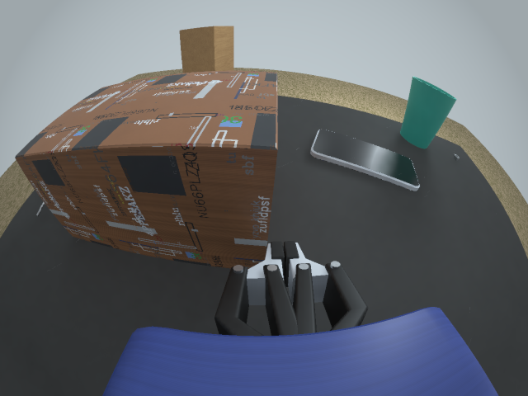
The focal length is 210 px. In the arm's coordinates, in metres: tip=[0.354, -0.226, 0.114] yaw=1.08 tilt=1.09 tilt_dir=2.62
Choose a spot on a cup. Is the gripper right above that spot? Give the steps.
Cup: at (425, 112)
Where the gripper would land if lowered vertically: (277, 275)
Offset right in the picture: about 0.253 m
Offset up in the picture: about 0.211 m
Picture right, in the arm's axes = (cos(yaw), sin(yaw)) = (cos(1.08), sin(1.08)) = (0.471, 0.882)
Picture up, in the arm's axes = (-sin(yaw), cos(yaw)) = (-0.882, 0.471)
Move = offset right * picture right + offset up * picture up = 0.253 * (0.471, 0.882) + 0.211 * (-0.882, 0.471) = (-0.067, 0.323) m
New position = tip + move = (0.354, -0.226) + (-0.067, 0.323) = (0.287, 0.097) m
Length of the move = sqrt((-0.067)^2 + 0.323^2) = 0.330 m
Lined up (within 0.02 m)? 0.330 >= 0.02, so no
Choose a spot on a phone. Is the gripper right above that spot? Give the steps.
Phone: at (365, 158)
Where the gripper would land if lowered vertically: (277, 275)
Offset right in the picture: about 0.116 m
Offset up in the picture: about 0.137 m
Picture right, in the arm's axes = (cos(yaw), sin(yaw)) = (cos(1.08), sin(1.08)) = (0.471, 0.882)
Picture up, in the arm's axes = (-sin(yaw), cos(yaw)) = (-0.882, 0.471)
Move = offset right * picture right + offset up * picture up = 0.116 * (0.471, 0.882) + 0.137 * (-0.882, 0.471) = (-0.066, 0.167) m
New position = tip + move = (0.354, -0.226) + (-0.066, 0.167) = (0.288, -0.059) m
Length of the move = sqrt((-0.066)^2 + 0.167^2) = 0.180 m
Lined up (within 0.02 m)? 0.180 >= 0.02, so no
